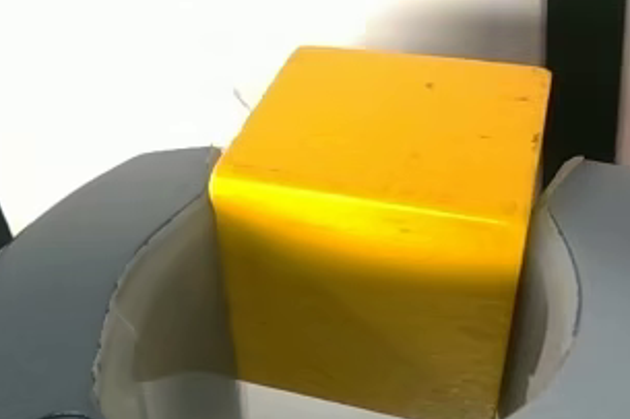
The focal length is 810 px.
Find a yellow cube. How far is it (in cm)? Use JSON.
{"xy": [372, 188], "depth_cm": 10.1}
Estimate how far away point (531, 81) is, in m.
0.12
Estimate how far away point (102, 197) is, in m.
0.11
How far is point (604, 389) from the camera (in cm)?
7.0
